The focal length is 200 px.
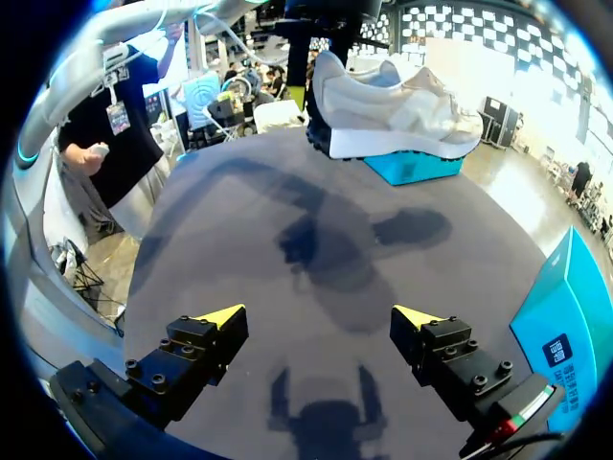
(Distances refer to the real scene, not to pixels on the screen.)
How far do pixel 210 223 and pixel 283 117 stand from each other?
145.9 cm

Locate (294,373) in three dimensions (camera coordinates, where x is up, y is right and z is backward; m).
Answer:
(-0.167, -0.031, -0.202)

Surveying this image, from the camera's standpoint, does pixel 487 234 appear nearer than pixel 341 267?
No

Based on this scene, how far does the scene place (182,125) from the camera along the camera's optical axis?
2.294 metres

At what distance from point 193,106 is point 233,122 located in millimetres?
900

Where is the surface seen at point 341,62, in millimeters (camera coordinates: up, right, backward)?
(167, 21, -141)

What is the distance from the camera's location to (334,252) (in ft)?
1.082

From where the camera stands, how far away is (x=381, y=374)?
0.643 ft

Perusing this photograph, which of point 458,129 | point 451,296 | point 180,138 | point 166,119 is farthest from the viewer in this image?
point 166,119

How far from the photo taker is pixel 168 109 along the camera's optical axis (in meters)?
2.364

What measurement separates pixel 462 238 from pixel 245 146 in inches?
29.96

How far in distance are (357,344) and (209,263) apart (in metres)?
0.274

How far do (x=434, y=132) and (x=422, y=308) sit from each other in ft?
0.783

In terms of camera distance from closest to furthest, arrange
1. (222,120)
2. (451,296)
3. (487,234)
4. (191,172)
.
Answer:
(451,296) < (487,234) < (191,172) < (222,120)

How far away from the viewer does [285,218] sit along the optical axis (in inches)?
15.33

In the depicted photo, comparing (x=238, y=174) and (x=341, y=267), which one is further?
(x=238, y=174)

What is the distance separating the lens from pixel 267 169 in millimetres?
535

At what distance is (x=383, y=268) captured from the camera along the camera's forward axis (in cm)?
30.5

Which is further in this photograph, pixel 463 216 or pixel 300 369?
pixel 463 216

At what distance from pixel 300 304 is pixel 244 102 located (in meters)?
3.345

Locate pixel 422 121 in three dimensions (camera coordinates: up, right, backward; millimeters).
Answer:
(130, 117, -181)

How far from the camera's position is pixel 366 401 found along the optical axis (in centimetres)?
17.3

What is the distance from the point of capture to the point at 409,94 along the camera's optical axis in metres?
0.156
